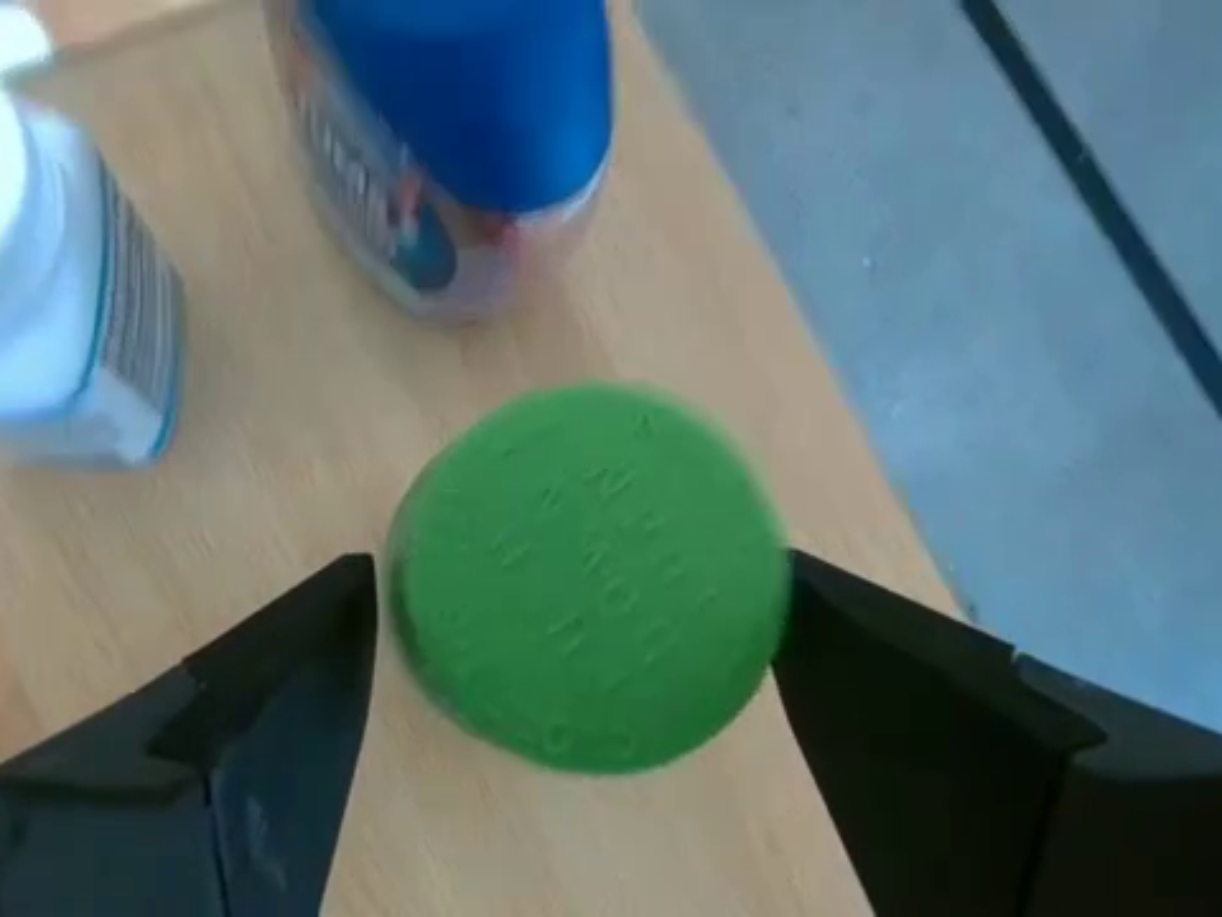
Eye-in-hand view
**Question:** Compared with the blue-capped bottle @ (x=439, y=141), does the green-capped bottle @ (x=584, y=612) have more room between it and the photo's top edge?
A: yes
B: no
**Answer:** A

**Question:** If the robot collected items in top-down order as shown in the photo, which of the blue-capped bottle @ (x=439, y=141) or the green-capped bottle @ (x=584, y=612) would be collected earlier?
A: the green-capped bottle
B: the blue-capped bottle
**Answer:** B

